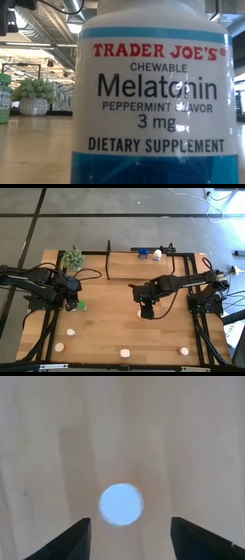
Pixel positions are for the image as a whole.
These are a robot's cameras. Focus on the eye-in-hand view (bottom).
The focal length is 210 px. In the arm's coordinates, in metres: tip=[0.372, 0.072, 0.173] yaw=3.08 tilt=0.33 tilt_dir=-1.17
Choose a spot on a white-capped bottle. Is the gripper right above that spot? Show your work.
White-capped bottle: at (121, 505)
Where the gripper would land: (135, 503)
Offset right in the picture ≈ -0.013 m
Offset up in the picture ≈ -0.002 m
Picture right, in the arm's axes = (cos(yaw), sin(yaw)) = (cos(3.08), sin(3.08)) = (-0.998, 0.062)
Picture up, in the arm's axes = (-sin(yaw), cos(yaw)) = (-0.062, -0.998)
Move = offset right * picture right + offset up * picture up = -0.013 * (-0.998, 0.062) + (-0.002) * (-0.062, -0.998) = (0.013, 0.001) m
Goal = tip + move = (0.372, 0.072) + (0.013, 0.001) = (0.385, 0.073) m
Distance to move = sqrt(0.013^2 + 0.001^2) = 0.013 m
Lined up (within 0.02 m)? 0.013 < 0.02, so yes
